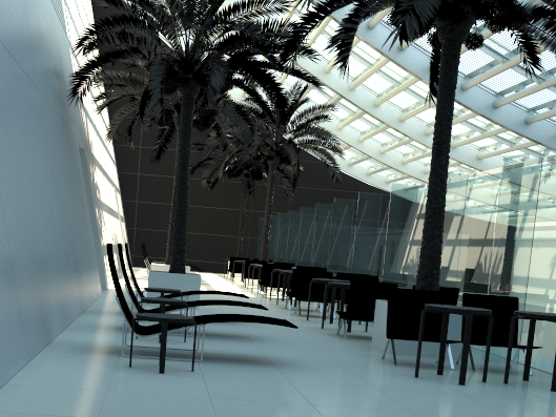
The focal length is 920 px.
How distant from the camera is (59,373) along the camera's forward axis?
25.5 ft

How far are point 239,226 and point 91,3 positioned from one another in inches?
474

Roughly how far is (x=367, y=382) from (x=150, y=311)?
14.4 feet

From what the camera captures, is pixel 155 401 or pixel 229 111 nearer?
pixel 155 401

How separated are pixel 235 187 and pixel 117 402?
36292 millimetres

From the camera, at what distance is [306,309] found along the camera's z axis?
20.2m

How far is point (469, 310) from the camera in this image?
30.8 ft

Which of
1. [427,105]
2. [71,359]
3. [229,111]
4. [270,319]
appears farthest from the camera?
[427,105]

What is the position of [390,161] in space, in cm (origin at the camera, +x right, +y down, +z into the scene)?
(435, -175, 3695)

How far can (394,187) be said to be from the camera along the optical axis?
58.4ft

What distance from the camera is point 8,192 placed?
8867 mm

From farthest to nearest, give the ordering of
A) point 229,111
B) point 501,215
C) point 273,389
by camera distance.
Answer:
point 229,111, point 501,215, point 273,389

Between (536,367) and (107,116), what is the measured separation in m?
31.6

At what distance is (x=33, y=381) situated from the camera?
23.6ft

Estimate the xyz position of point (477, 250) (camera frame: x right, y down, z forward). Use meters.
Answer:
(3.01, 0.66, 14.19)

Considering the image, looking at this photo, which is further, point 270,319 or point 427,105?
point 427,105

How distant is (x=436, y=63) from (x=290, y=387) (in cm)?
760

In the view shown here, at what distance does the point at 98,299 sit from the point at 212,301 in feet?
19.2

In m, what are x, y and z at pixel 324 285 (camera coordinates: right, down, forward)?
(0.93, 1.54, 18.47)

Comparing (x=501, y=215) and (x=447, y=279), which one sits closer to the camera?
(x=501, y=215)

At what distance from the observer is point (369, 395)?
8.06m

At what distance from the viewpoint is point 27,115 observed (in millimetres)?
11482

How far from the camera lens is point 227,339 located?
11968mm
